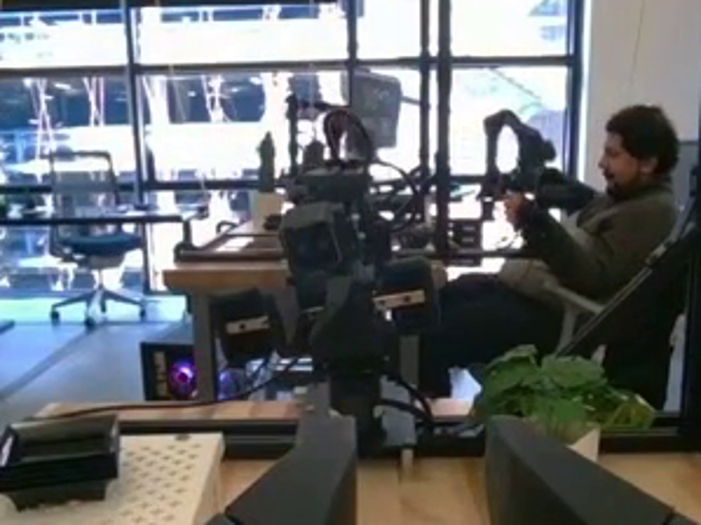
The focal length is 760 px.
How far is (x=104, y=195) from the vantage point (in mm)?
4602

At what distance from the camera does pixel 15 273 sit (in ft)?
15.50

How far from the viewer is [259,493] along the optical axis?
7.8 centimetres

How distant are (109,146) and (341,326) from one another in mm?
4291

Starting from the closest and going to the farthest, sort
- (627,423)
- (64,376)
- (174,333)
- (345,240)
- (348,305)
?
(348,305) < (345,240) < (627,423) < (174,333) < (64,376)

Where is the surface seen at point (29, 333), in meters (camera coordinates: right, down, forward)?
(-2.055, 0.462, 4.837)

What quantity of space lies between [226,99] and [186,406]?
12.490ft

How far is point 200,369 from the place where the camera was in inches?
85.14

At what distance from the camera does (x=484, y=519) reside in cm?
64.8

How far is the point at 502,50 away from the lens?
14.911 feet

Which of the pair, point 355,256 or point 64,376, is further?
point 64,376

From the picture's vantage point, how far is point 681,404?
2.613 feet

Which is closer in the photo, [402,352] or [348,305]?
[348,305]

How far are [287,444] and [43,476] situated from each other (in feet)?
1.40

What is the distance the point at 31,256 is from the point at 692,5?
4052 millimetres

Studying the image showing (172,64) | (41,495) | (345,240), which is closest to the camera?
(41,495)

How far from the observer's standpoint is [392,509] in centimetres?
67.3

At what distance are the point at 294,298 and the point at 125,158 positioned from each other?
13.727 feet

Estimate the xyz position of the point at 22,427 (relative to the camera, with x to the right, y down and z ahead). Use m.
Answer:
(-0.191, 0.096, 0.434)

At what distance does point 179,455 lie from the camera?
0.46 m

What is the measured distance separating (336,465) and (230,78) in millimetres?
4653

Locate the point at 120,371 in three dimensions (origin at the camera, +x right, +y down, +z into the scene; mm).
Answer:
(-1221, 583, 4007)

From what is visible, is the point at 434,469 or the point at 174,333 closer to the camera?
the point at 434,469
